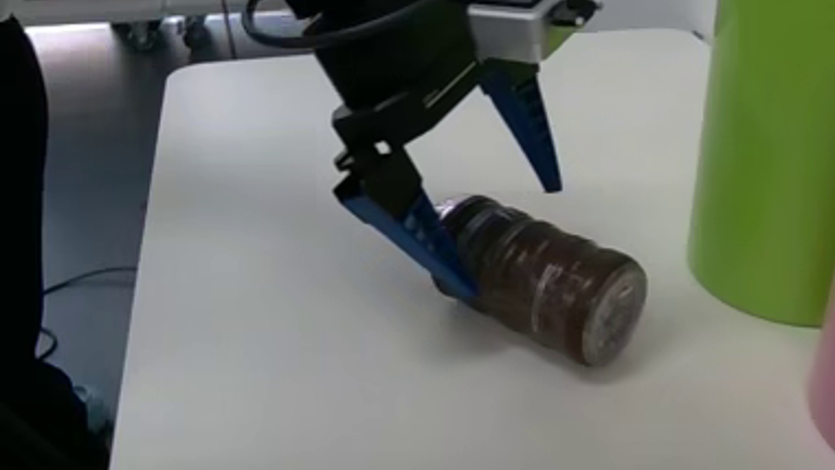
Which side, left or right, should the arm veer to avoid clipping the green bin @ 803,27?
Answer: left
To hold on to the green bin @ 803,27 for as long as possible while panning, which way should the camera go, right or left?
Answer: right
